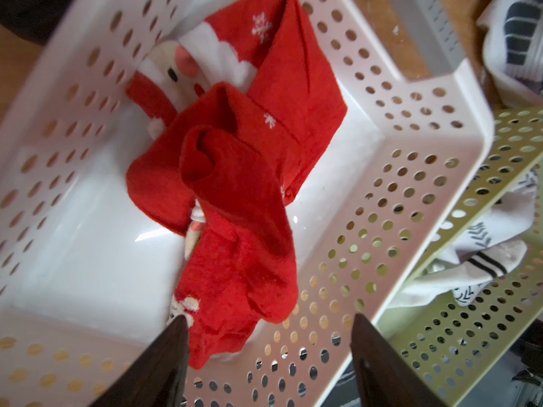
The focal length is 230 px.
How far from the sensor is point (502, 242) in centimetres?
23.4

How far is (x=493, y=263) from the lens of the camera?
225mm

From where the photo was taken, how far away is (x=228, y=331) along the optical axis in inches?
8.01

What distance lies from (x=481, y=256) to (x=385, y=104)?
17.8 centimetres

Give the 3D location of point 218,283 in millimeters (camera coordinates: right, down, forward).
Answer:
(-39, 55, 169)

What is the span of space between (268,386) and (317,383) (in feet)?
0.172

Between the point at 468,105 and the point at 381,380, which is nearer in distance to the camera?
the point at 381,380

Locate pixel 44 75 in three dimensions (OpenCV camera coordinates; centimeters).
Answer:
(-7.0, -3.7, 6.8)

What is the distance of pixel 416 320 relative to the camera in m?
0.327

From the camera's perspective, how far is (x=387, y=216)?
0.610 ft

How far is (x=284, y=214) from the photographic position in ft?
0.401

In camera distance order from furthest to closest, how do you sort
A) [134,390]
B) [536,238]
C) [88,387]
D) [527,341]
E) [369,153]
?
[527,341]
[536,238]
[369,153]
[88,387]
[134,390]

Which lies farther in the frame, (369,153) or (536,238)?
(536,238)

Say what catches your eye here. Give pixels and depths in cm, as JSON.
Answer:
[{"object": "white perforated plastic basket", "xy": [407, 169], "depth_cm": 19.1}]

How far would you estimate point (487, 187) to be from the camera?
0.193 metres

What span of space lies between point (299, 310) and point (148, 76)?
0.200 metres

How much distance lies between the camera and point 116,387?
0.202ft

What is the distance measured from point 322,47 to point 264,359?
251mm
